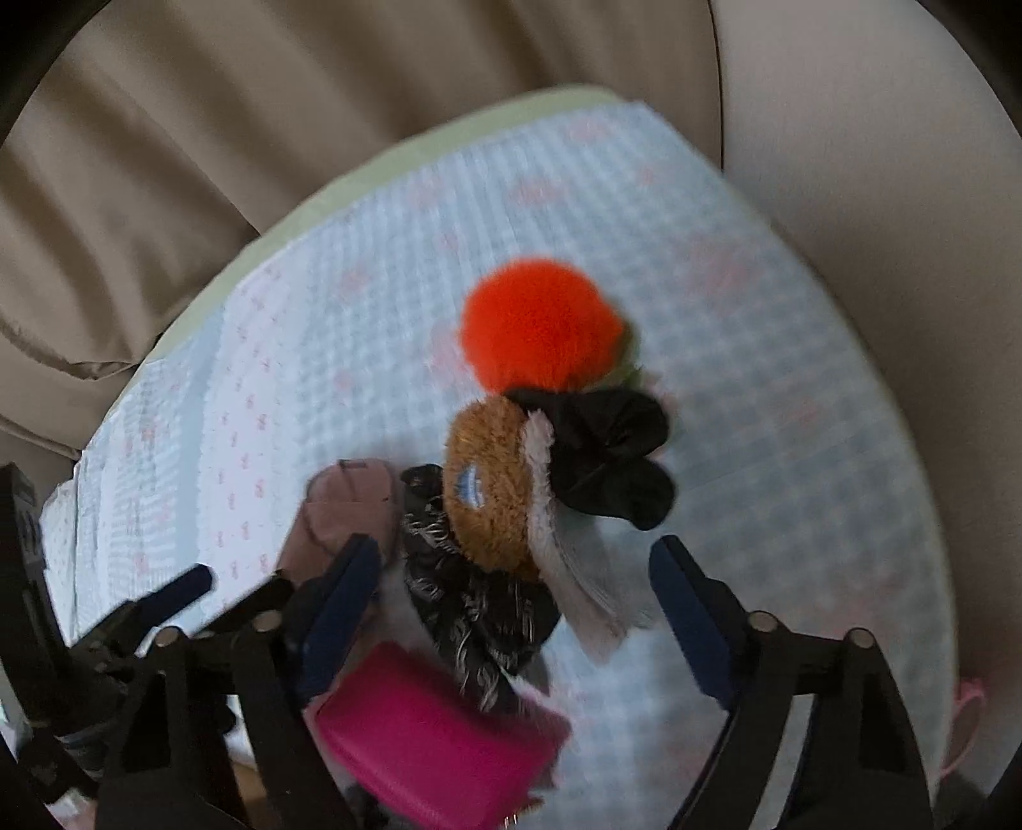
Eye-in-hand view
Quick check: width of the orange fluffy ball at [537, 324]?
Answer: Around 7.6 centimetres across.
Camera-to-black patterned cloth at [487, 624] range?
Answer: The depth is 15.1 centimetres.
